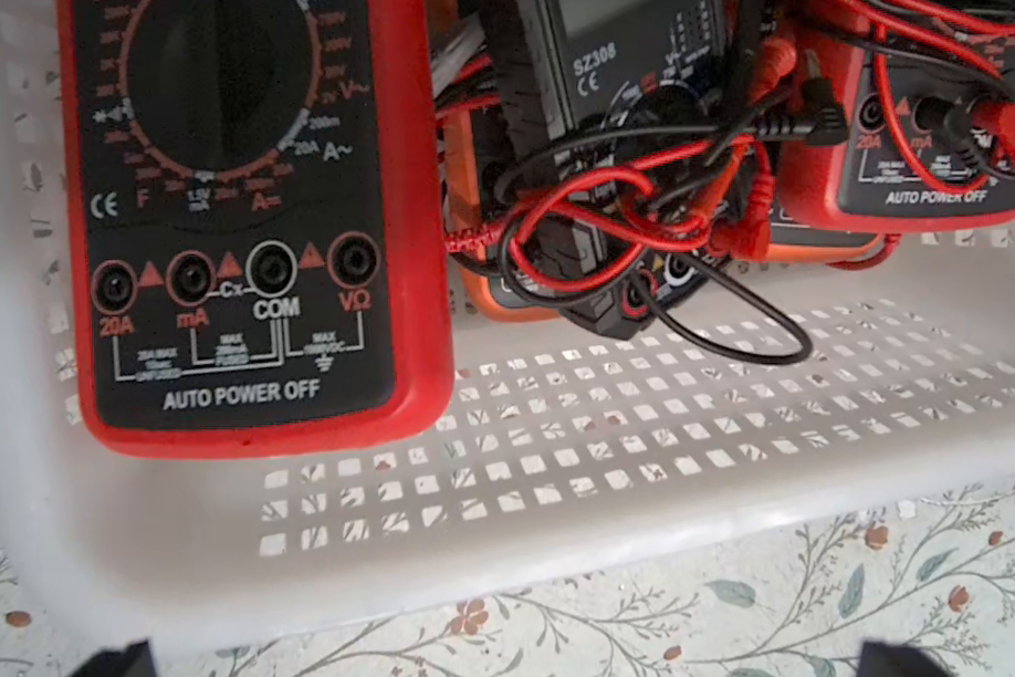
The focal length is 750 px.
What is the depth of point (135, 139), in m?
0.169
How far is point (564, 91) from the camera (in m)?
0.195
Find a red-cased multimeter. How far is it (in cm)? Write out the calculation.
Position in the image: (257, 245)
Edges: (62, 40), (424, 15)
Span in pixels = sqrt((424 - 62)^2 + (40 - 15)^2) = 363 px
True span: about 8.4 cm
Distance = focal length * true span / span in pixels = 750 * 8.4 / 363 = 17.4 cm
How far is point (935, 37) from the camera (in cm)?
22.2
